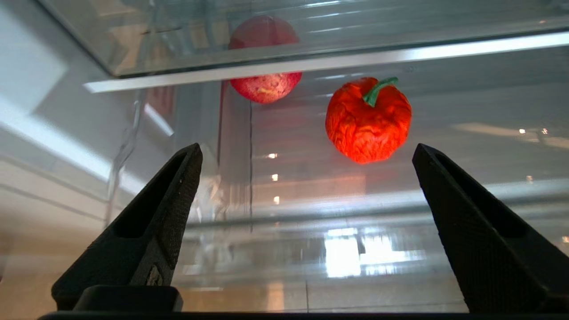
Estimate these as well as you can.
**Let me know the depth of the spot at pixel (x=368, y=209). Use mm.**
around 327 mm

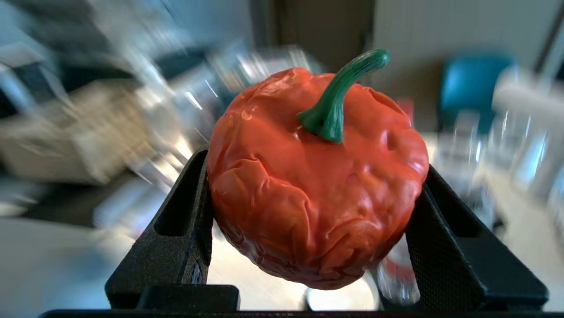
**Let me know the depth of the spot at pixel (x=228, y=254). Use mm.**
around 533 mm

